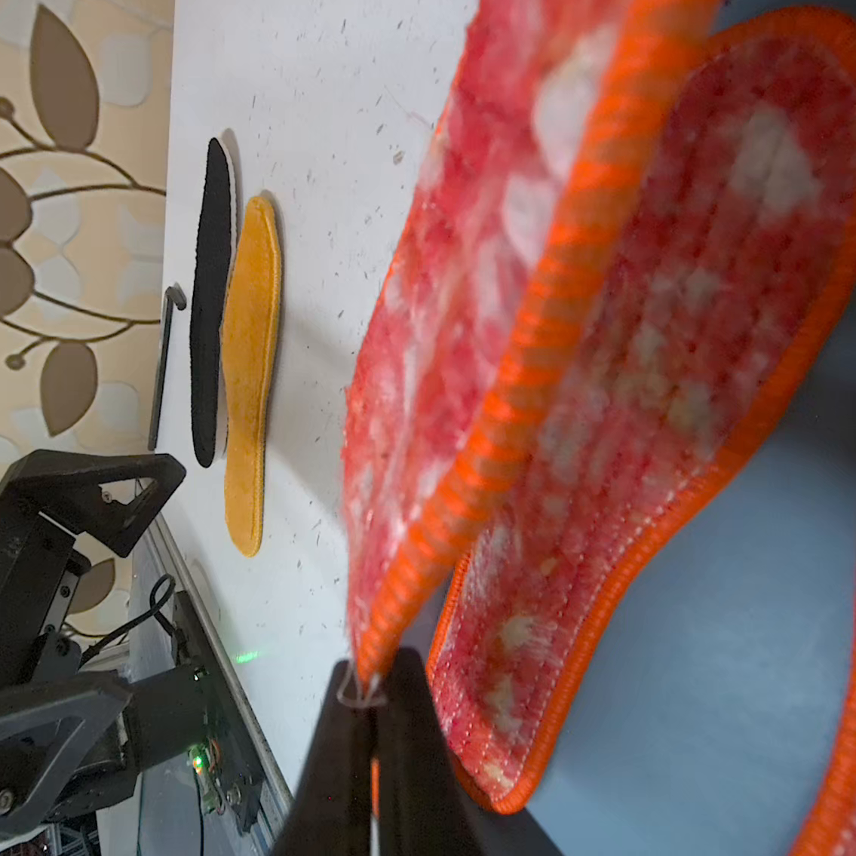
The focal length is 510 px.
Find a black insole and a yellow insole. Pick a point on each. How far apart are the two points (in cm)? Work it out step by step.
Black insole: at (218, 200), depth: about 35.3 cm
Yellow insole: at (253, 291), depth: about 31.1 cm
Offset across the image: about 7.6 cm
Depth offset = 35.3 - 31.1 = 4.2 cm
Distance = sqrt(offset across the image^2 + depth offset^2) = sqrt(7.6^2 + 4.2^2) = 8.7 cm
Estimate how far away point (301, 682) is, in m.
0.298
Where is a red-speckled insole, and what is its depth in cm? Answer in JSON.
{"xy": [771, 175], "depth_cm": 10.8}
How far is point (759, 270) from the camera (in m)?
0.111
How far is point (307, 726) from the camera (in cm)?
29.7
